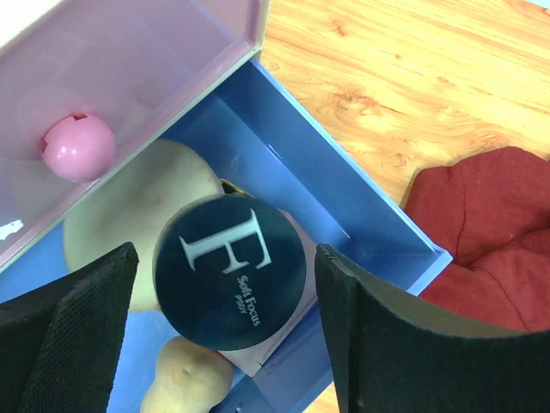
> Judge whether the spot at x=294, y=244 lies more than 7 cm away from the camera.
yes
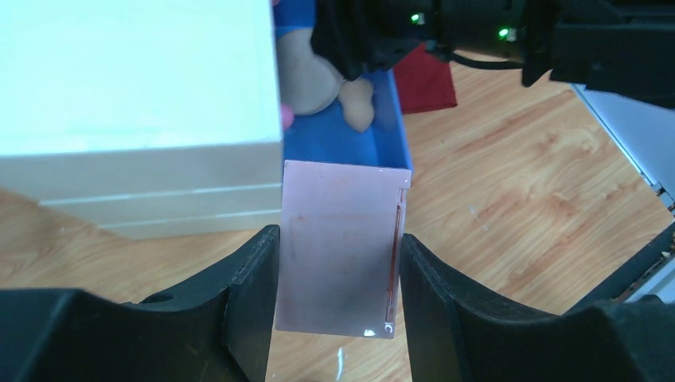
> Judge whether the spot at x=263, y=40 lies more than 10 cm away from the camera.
yes
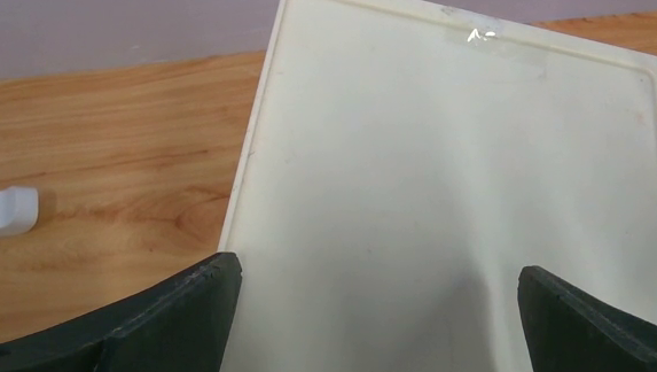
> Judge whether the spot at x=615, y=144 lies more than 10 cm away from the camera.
yes
